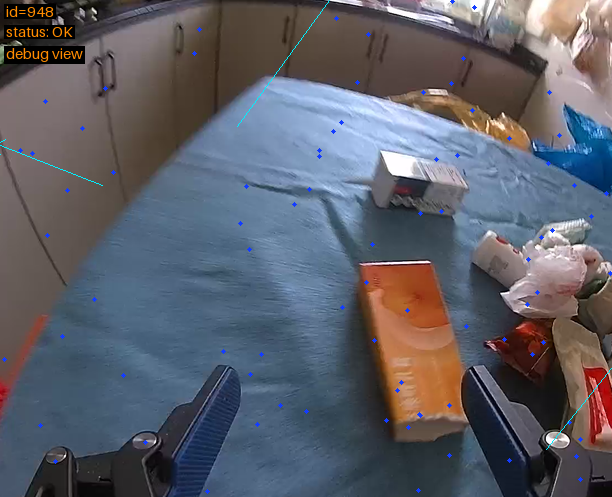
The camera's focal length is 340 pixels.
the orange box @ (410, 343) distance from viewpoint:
0.166 m
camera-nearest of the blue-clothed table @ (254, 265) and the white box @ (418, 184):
The blue-clothed table
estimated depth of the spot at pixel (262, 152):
0.318 m
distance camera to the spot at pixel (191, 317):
0.188 m
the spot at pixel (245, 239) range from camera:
0.236 m
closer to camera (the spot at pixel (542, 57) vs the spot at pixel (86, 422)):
The spot at pixel (86, 422)
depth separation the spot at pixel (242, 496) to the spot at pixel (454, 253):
0.132 m
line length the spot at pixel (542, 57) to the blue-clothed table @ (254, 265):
1.605 m
